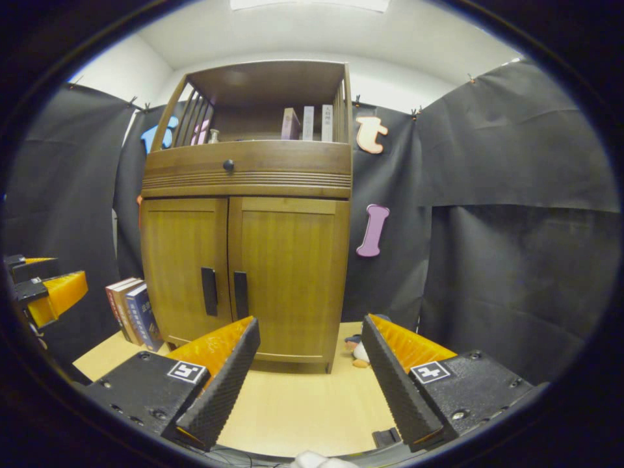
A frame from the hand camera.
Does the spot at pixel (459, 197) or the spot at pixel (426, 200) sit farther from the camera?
The spot at pixel (426, 200), by depth.
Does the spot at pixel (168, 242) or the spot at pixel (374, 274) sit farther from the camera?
The spot at pixel (374, 274), by depth.
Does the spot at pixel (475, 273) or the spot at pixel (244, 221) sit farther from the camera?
The spot at pixel (475, 273), by depth.
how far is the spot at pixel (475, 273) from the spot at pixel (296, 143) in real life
About 85.6cm, straight-line.
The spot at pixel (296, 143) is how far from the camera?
Looks like 44.7cm.
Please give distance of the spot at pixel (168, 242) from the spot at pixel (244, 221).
Approximately 22.6cm.
